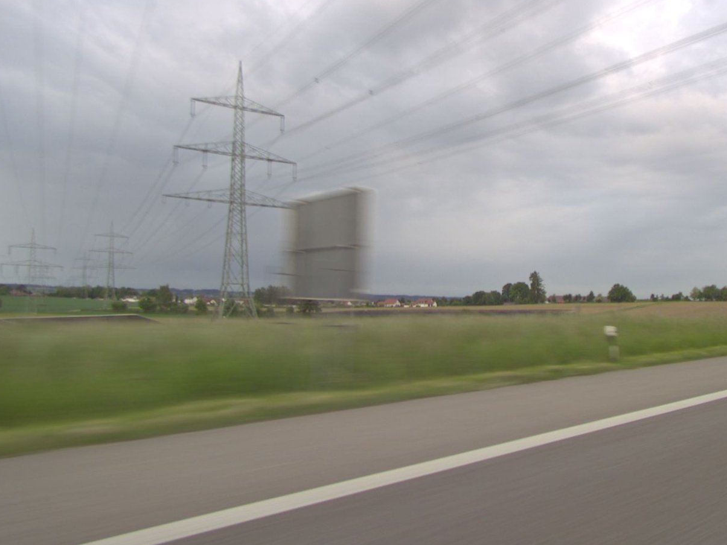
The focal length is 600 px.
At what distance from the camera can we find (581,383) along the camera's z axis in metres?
11.0

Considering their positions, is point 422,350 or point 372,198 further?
point 422,350

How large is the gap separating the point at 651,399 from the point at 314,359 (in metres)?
5.96

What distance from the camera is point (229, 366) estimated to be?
9935 millimetres

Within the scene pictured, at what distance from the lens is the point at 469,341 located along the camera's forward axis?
15.8m

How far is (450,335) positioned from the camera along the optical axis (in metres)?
15.2

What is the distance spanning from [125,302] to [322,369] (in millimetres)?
7918

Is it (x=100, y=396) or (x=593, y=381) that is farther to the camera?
(x=593, y=381)

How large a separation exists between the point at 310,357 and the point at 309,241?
9.65ft

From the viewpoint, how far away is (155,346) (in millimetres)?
11052

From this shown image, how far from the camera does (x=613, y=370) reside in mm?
13205

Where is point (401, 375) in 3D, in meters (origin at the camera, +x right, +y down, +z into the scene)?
(0.74, 1.94, 11.64)

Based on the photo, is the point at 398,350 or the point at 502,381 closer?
the point at 502,381

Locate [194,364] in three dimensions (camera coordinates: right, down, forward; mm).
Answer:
(-2784, 1463, 10051)

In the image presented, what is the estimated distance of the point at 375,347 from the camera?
44.2 feet

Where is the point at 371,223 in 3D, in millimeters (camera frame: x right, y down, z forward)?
(160, -849, 10883)

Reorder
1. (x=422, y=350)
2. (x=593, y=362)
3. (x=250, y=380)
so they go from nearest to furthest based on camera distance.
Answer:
1. (x=250, y=380)
2. (x=422, y=350)
3. (x=593, y=362)

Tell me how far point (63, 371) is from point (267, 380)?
10.1 feet

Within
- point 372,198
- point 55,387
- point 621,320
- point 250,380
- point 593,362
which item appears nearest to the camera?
point 55,387

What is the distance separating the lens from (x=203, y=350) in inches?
439

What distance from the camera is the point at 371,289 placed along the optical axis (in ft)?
35.1

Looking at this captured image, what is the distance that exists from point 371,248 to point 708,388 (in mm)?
6391

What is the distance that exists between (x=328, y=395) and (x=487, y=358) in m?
5.60
